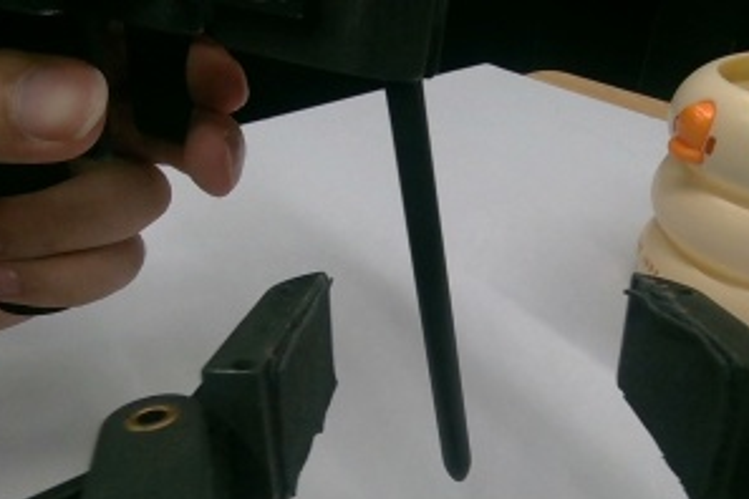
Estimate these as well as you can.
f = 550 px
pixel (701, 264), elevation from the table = 3.5 cm
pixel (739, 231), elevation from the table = 5.6 cm
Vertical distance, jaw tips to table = 8.3 cm
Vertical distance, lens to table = 15.7 cm
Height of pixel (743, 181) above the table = 7.4 cm
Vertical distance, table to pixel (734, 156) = 8.1 cm
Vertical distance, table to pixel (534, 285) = 0.0 cm
